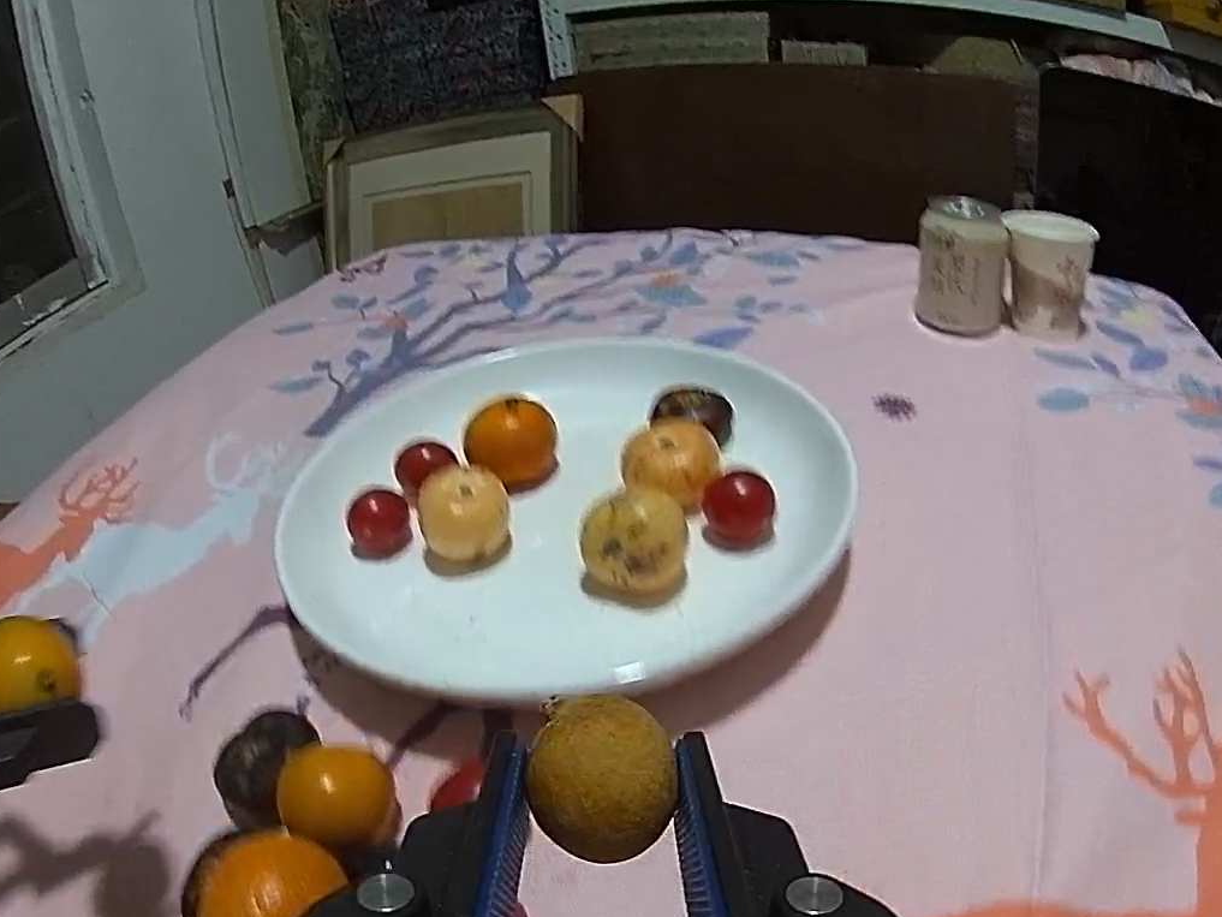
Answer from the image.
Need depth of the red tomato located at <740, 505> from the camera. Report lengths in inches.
12in
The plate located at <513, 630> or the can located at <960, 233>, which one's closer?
the plate
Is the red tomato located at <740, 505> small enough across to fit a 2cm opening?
no
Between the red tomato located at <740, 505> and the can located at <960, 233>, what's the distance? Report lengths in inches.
12in
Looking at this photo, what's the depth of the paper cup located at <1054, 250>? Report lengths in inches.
16in
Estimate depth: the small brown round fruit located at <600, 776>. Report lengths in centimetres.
11cm
